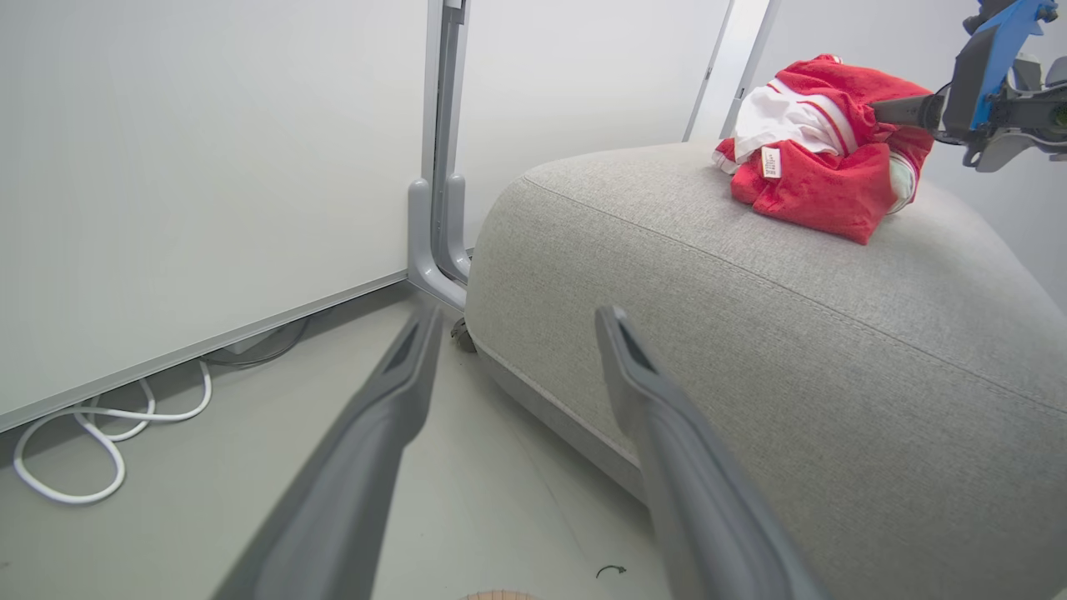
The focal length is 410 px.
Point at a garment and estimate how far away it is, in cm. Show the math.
Location: (846, 159)
Opposite edges: (738, 114), (919, 176)
Size in the image = sqrt((919 - 738)**2 + (176 - 114)**2) = 191 px
Physical size ~ 17.8 cm
Depth = focal length * physical size / size in the image = 410 * 17.8 / 191 = 38.2 cm
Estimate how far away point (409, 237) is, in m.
0.701
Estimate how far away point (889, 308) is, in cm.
27.6
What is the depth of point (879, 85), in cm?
35.9
